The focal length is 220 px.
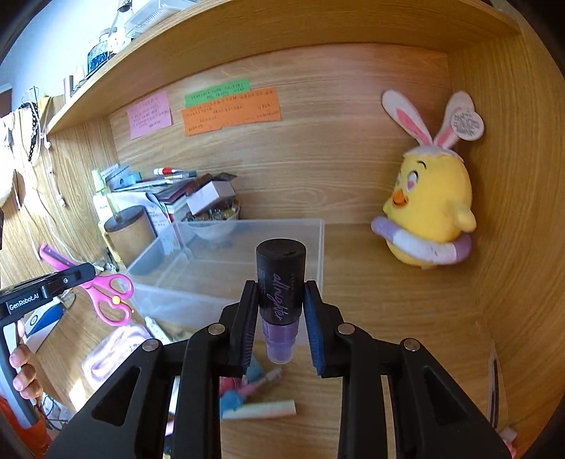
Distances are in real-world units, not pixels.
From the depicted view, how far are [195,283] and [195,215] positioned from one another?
144mm

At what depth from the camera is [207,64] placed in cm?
28.5

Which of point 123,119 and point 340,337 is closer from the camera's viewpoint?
point 340,337

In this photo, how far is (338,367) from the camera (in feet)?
0.199

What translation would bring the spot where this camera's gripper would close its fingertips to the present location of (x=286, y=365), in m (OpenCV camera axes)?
(0.007, 0.102, 0.072)

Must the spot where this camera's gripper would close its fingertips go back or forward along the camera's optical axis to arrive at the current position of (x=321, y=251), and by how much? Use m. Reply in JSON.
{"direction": "forward", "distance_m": 0.114}

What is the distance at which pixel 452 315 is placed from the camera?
0.201 m

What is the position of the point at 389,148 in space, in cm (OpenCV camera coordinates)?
(19.6, -15.0, 32.8)

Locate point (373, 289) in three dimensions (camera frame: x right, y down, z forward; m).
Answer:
(0.131, 0.076, 0.273)

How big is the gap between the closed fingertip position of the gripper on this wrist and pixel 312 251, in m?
0.210

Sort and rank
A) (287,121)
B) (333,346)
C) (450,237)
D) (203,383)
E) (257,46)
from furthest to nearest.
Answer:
(287,121) > (257,46) > (450,237) > (333,346) > (203,383)

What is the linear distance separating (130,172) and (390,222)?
0.607 meters

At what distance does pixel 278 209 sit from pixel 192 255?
194 mm

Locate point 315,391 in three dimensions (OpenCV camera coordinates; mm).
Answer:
(36, 153, 170)

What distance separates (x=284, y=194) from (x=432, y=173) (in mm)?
277

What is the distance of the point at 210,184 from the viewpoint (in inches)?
14.78

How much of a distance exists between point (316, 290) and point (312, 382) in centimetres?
14.1

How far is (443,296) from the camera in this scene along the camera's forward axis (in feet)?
0.756

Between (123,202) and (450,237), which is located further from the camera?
(123,202)

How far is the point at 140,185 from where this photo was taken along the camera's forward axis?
0.376 m

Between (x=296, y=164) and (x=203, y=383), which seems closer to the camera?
(x=203, y=383)

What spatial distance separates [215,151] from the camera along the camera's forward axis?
412 mm

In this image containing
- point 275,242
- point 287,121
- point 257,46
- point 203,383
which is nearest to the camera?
point 203,383

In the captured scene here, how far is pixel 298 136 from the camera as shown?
1.181ft

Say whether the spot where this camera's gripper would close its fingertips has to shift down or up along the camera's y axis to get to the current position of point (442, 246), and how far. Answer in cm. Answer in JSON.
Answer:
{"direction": "up", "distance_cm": 2.1}

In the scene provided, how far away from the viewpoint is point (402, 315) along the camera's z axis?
22.7 centimetres

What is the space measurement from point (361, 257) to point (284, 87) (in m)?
0.317
